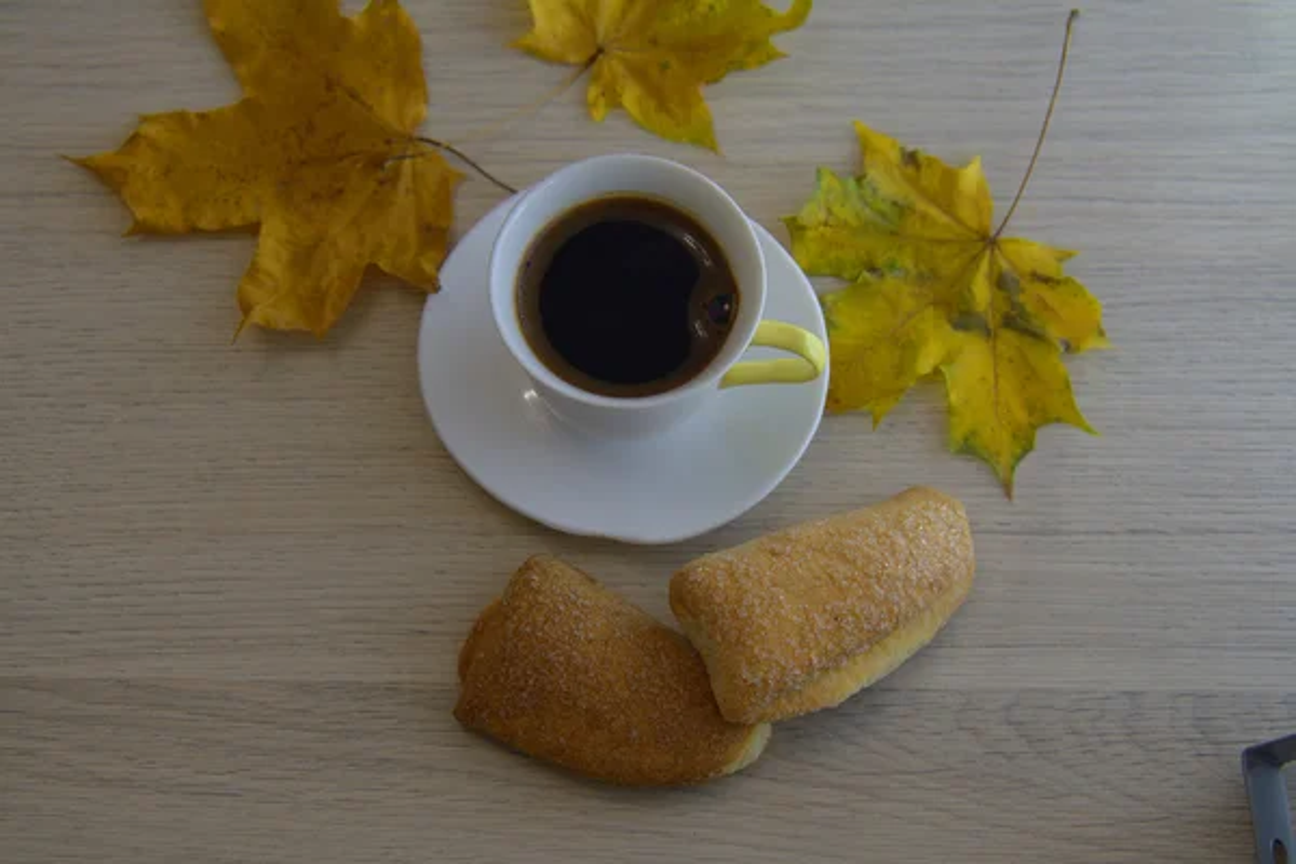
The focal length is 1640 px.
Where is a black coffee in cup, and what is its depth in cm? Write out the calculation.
Location: (627, 297)
Edge pixels: (517, 288), (737, 305)
Apparent span = √((737 − 517)² + (305 − 288)²) = 221 px
Physical span ≈ 7.3 cm
Distance = focal length × physical span / apparent span = 1640 × 7.3 / 221 = 54.2 cm
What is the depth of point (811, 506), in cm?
58.0
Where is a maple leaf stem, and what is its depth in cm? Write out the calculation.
Location: (456, 156)
Edge pixels: (394, 156), (517, 191)
Apparent span = √((517 − 394)² + (191 − 156)²) = 128 px
Physical span ≈ 4.7 cm
Distance = focal length × physical span / apparent span = 1640 × 4.7 / 128 = 60.2 cm
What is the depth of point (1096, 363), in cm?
60.2
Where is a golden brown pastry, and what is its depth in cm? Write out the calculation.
Location: (595, 685)
Edge pixels: (476, 625), (750, 763)
Apparent span = √((750 − 476)² + (763 − 625)²) = 307 px
Physical span ≈ 10.0 cm
Distance = focal length × physical span / apparent span = 1640 × 10.0 / 307 = 53.4 cm
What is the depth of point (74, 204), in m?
0.599
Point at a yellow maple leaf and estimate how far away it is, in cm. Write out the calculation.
Location: (945, 301)
Edge pixels: (824, 171), (1087, 430)
Apparent span = √((1087 − 824)² + (430 − 171)²) = 369 px
Physical span ≈ 13.3 cm
Distance = focal length × physical span / apparent span = 1640 × 13.3 / 369 = 59.1 cm
